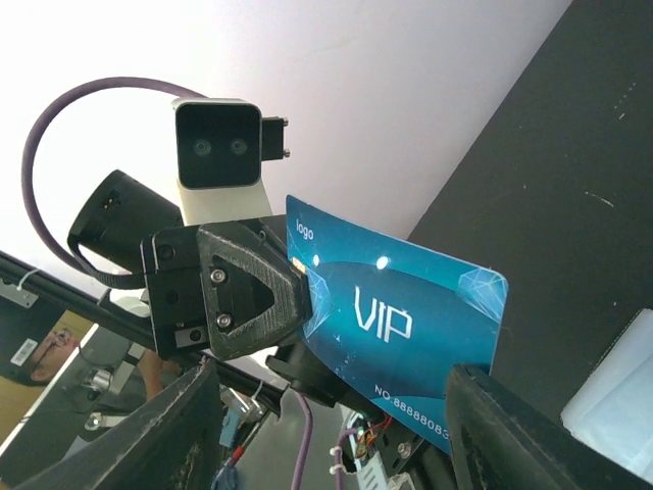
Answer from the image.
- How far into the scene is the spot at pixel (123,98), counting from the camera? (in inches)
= 25.3
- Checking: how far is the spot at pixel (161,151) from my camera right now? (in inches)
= 26.5
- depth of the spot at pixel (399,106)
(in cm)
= 69.6
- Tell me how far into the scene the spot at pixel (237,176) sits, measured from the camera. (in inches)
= 8.2
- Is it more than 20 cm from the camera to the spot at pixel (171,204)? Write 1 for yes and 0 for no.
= 1
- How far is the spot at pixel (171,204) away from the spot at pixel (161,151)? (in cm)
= 45.6
